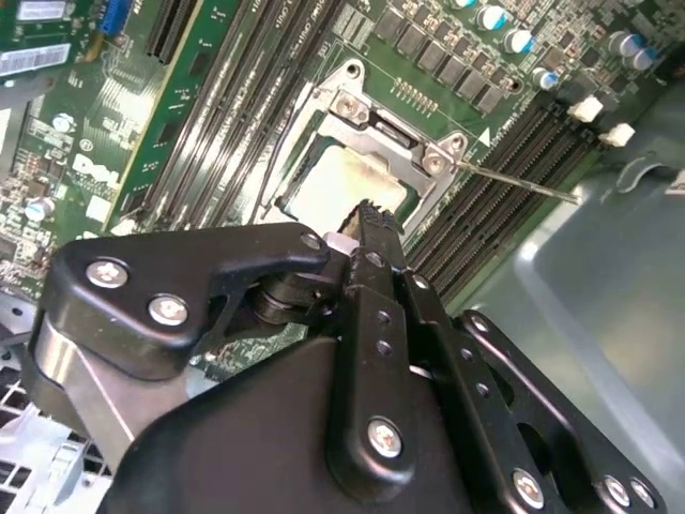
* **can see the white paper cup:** no
